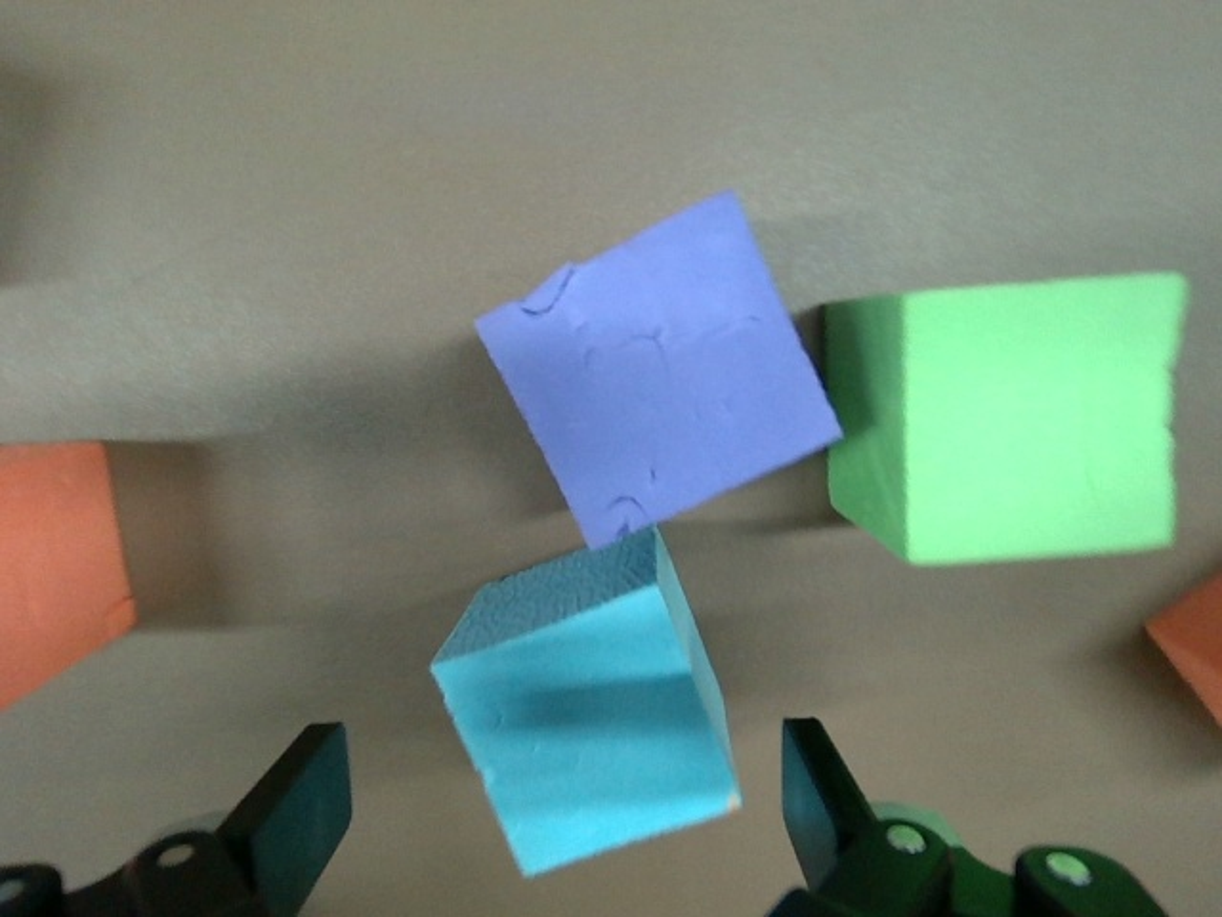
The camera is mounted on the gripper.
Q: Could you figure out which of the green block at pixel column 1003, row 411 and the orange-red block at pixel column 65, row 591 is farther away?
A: the orange-red block
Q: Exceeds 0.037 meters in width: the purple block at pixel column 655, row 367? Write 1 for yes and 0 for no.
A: 1
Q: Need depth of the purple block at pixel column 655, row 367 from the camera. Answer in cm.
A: 16.1 centimeters
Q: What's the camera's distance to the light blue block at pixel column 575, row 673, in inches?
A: 6.9 inches
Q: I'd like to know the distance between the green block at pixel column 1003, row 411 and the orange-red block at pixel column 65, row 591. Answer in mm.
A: 253 millimeters
